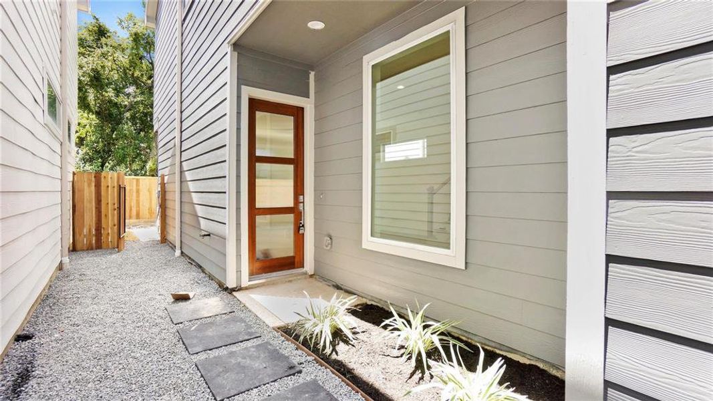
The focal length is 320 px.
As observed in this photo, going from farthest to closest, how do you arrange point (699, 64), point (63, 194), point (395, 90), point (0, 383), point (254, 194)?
point (63, 194)
point (254, 194)
point (395, 90)
point (0, 383)
point (699, 64)

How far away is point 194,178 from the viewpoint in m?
4.83

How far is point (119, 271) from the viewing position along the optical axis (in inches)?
177

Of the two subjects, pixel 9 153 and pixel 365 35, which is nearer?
pixel 9 153

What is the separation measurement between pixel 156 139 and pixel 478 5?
8.94 metres

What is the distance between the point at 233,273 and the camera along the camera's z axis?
11.6 ft

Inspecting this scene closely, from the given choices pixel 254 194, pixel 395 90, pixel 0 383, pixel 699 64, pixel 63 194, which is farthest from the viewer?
pixel 63 194

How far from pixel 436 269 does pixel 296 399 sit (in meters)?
1.35

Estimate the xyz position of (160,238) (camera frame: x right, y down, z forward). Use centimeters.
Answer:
(-415, 80, 680)

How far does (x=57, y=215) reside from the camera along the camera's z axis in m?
4.10

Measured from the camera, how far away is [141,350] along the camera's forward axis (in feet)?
7.34

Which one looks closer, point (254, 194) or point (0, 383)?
point (0, 383)

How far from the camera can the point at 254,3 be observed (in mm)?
2826

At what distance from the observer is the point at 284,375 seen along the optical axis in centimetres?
192

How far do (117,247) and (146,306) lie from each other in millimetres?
3674

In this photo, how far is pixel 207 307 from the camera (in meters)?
3.04

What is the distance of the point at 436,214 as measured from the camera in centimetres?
255

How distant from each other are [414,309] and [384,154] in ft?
4.59

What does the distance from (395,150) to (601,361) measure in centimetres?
224

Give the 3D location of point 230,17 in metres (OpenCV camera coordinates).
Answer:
(-1.34, -1.94, 3.40)

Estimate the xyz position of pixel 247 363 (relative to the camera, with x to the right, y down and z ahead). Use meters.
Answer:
(-0.69, 1.04, 2.04)

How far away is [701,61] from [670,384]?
79cm

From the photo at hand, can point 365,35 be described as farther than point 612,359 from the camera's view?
Yes
